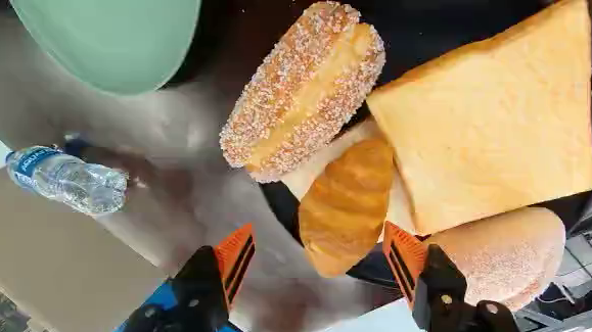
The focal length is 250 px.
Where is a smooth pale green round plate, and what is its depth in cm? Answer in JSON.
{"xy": [107, 1], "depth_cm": 20.7}
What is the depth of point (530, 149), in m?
0.144
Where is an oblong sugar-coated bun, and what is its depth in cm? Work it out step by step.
Pixel: (507, 253)
Endpoints: (490, 218), (515, 309)
Apparent size = √((515 − 490)² + (309 − 218)²) = 94 px
Actual size ≈ 6.5 cm
Depth = focal length × actual size ÷ apparent size = 250 × 6.5 ÷ 94 = 17.3 cm
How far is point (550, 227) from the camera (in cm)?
16.0
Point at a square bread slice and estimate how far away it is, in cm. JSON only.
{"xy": [487, 126], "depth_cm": 14.3}
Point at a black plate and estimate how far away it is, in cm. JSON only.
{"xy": [429, 10], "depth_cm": 14.7}
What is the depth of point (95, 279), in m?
0.589
